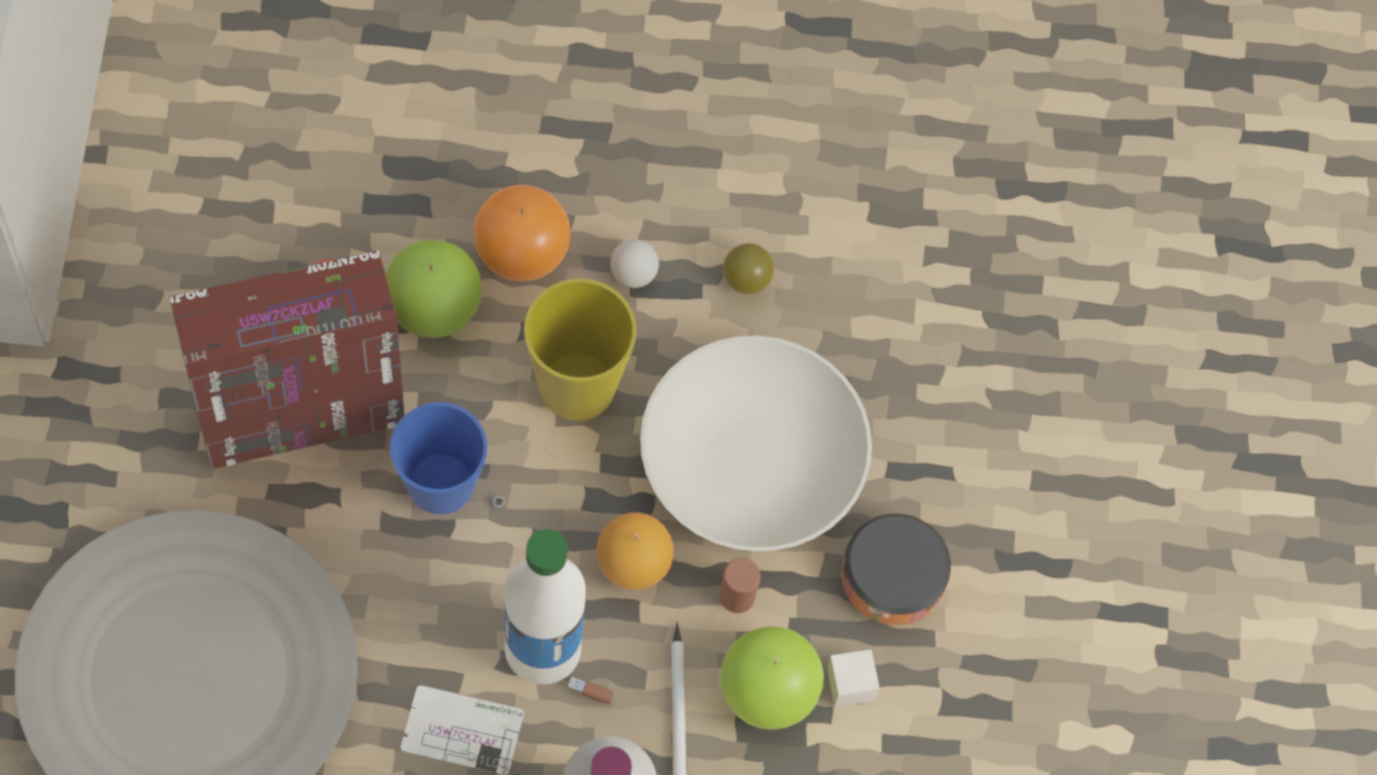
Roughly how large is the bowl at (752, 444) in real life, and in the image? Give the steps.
Physical size ≈ 18.4 cm
Edges: (641, 444), (870, 444)
Apparent size = 870 - 641 = 229 px
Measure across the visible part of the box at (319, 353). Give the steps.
Physical size ≈ 15.9 cm
Edges: (190, 383), (398, 335)
Apparent size = √((398 - 190)² + (383 - 335)²) = 213 px
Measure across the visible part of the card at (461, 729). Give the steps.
Physical size ≈ 8.5 cm
Edges: (409, 717), (516, 742)
Apparent size = √((516 - 409)² + (742 - 717)²) = 110 px
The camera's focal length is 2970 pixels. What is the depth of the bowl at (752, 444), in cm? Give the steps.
Distance = focal length × physical size / apparent size = 2970 × 18.4 / 229 = 238.6 cm
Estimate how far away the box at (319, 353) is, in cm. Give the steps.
Distance = focal length × physical size / apparent size = 2970 × 15.9 / 213 = 221.7 cm
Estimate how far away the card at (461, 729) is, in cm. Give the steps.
Distance = focal length × physical size / apparent size = 2970 × 8.5 / 110 = 229.5 cm
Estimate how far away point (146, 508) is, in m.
2.365
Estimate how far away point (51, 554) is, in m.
2.345
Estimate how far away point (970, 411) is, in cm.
243.8
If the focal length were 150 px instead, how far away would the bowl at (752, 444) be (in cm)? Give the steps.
Distance = focal length × physical size / apparent size = 150 × 18.4 / 229 = 12.1 cm
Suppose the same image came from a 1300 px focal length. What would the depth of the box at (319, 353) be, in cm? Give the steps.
Distance = focal length × physical size / apparent size = 1300 × 15.9 / 213 = 97.0 cm
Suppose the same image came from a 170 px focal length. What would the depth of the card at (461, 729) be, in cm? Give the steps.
Distance = focal length × physical size / apparent size = 170 × 8.5 / 110 = 13.1 cm
